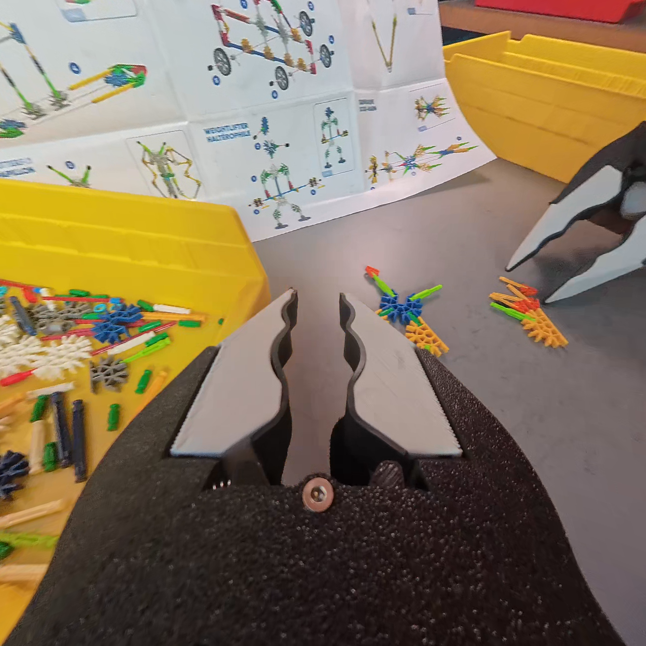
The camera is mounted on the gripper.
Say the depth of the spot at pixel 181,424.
About 2.7 inches.
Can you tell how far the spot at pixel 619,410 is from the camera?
About 7.8 inches.
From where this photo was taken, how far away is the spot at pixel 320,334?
About 9.2 inches.
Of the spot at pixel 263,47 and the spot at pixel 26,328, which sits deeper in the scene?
The spot at pixel 263,47.
